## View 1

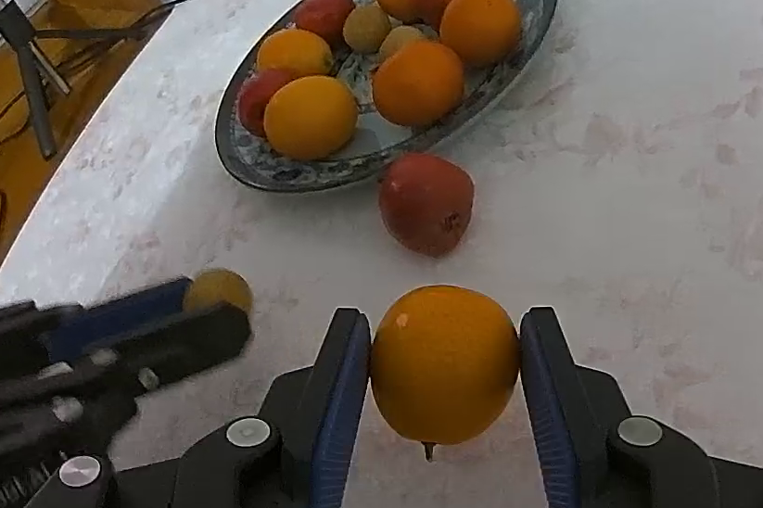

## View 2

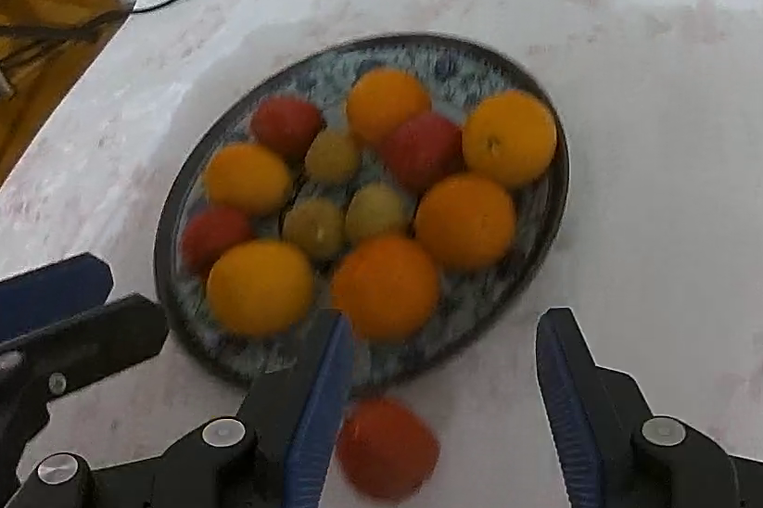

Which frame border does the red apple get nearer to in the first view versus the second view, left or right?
Right
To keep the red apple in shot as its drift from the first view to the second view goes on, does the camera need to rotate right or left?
Left
